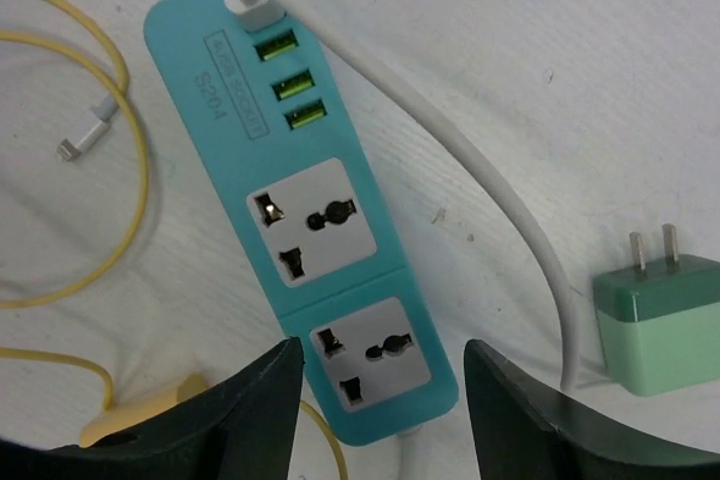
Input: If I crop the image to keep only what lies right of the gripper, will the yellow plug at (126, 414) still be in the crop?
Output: No.
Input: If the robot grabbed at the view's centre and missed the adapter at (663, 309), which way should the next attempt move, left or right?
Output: Right.
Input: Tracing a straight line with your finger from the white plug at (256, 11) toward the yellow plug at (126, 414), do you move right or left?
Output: Left.
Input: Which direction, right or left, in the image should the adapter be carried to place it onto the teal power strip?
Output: Left.
